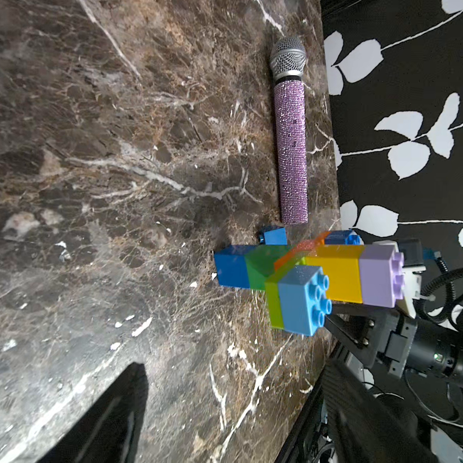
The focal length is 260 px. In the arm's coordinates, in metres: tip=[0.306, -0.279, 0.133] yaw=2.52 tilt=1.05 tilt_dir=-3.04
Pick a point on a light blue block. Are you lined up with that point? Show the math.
Light blue block: at (303, 285)
Going straight down, the gripper lands at: (86, 326)
Error right in the picture ≈ 0.073 m
Error up in the picture ≈ 0.025 m
Picture right, in the arm's axes = (cos(yaw), sin(yaw)) = (cos(2.52), sin(2.52)) = (-0.813, 0.582)
Picture up, in the arm's axes = (-sin(yaw), cos(yaw)) = (-0.582, -0.813)
Move = error right × picture right + error up × picture up = 0.073 × (-0.813, 0.582) + 0.025 × (-0.582, -0.813) = (-0.074, 0.022) m
Target = tip + move = (0.306, -0.279) + (-0.074, 0.022) = (0.232, -0.257) m
Length of the move = √((-0.074)² + 0.022²) = 0.077 m
Lined up (within 0.02 m)? 0.077 ≥ 0.02, so no
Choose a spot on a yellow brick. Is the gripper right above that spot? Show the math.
Yellow brick: at (337, 257)
Going straight down, the gripper lands at: (86, 326)
Error right in the picture ≈ 0.117 m
Error up in the picture ≈ 0.042 m
Picture right, in the arm's axes = (cos(yaw), sin(yaw)) = (cos(2.52), sin(2.52)) = (-0.813, 0.582)
Picture up, in the arm's axes = (-sin(yaw), cos(yaw)) = (-0.582, -0.813)
Move = error right × picture right + error up × picture up = 0.117 × (-0.813, 0.582) + 0.042 × (-0.582, -0.813) = (-0.120, 0.034) m
Target = tip + move = (0.306, -0.279) + (-0.120, 0.034) = (0.186, -0.245) m
Length of the move = √((-0.120)² + 0.034²) = 0.125 m
Lined up (within 0.02 m)? 0.125 ≥ 0.02, so no
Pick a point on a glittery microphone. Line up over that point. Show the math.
Glittery microphone: at (288, 53)
Going straight down, the gripper lands at: (86, 326)
Error right in the picture ≈ 0.211 m
Error up in the picture ≈ 0.295 m
Picture right, in the arm's axes = (cos(yaw), sin(yaw)) = (cos(2.52), sin(2.52)) = (-0.813, 0.582)
Picture up, in the arm's axes = (-sin(yaw), cos(yaw)) = (-0.582, -0.813)
Move = error right × picture right + error up × picture up = 0.211 × (-0.813, 0.582) + 0.295 × (-0.582, -0.813) = (-0.343, -0.117) m
Target = tip + move = (0.306, -0.279) + (-0.343, -0.117) = (-0.037, -0.396) m
Length of the move = √((-0.343)² + (-0.117)²) = 0.362 m
Lined up to begin with (within 0.02 m)? 0.362 ≥ 0.02, so no
